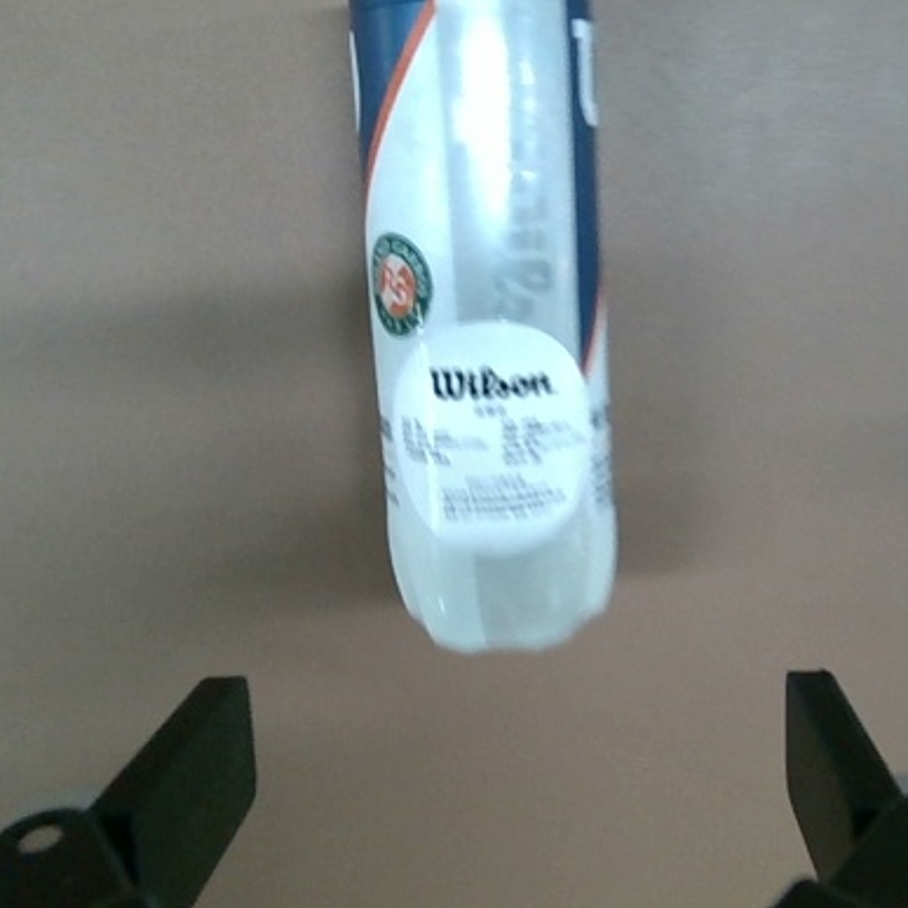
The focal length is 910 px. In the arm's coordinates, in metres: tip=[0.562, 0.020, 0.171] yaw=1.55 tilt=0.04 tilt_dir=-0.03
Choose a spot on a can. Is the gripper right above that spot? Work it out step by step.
Can: at (472, 34)
Where the gripper would land: (540, 502)
Offset right in the image ≈ -0.015 m
Offset up in the image ≈ 0.133 m
Image right, in the arm's axes = (cos(yaw), sin(yaw)) = (cos(1.55), sin(1.55)) = (0.021, 1.000)
Image up, in the arm's axes = (-sin(yaw), cos(yaw)) = (-1.000, 0.021)
Move = offset right × image right + offset up × image up = -0.015 × (0.021, 1.000) + 0.133 × (-1.000, 0.021) = (-0.133, -0.012) m
Goal = tip + move = (0.562, 0.020) + (-0.133, -0.012) = (0.429, 0.008) m
Length of the move = √((-0.133)² + (-0.012)²) = 0.134 m
Lined up (within 0.02 m)? 0.134 ≥ 0.02, so no
